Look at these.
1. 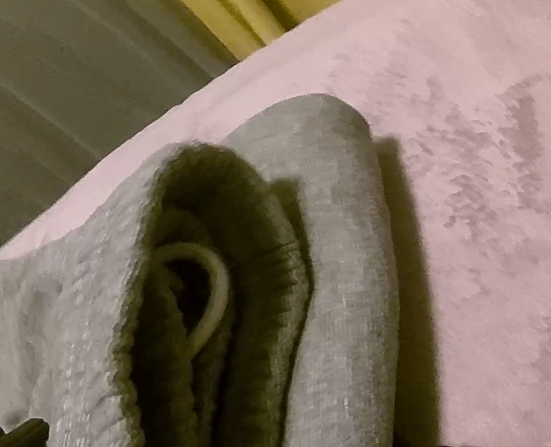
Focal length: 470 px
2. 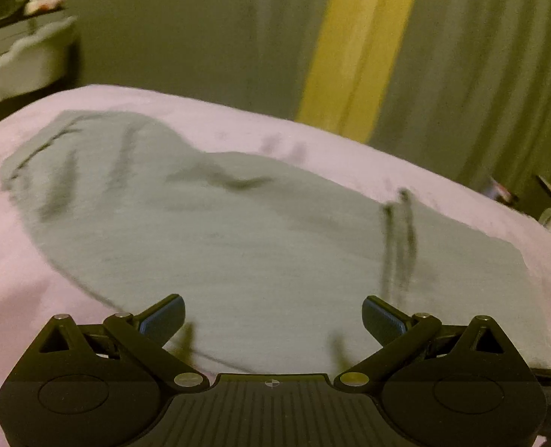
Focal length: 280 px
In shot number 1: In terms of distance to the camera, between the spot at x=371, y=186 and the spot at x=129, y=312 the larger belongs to the spot at x=371, y=186.
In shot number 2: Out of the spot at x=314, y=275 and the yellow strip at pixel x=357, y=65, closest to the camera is the spot at x=314, y=275.
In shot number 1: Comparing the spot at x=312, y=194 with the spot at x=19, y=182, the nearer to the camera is the spot at x=312, y=194.
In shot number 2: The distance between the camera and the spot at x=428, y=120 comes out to 104 cm.
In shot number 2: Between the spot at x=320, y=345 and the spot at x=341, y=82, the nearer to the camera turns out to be the spot at x=320, y=345.
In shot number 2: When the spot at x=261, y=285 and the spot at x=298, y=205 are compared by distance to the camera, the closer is the spot at x=261, y=285.
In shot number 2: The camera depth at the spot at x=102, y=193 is 23 cm.
